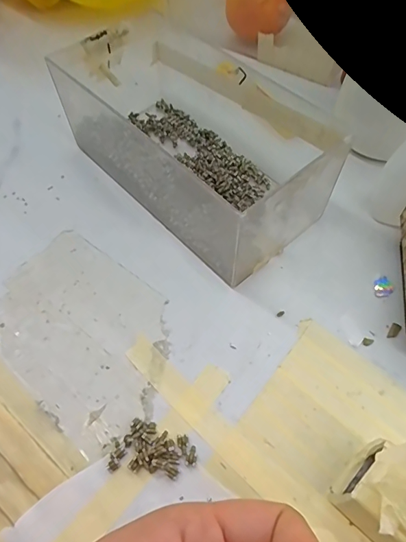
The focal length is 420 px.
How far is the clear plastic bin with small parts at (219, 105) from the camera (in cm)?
27.7
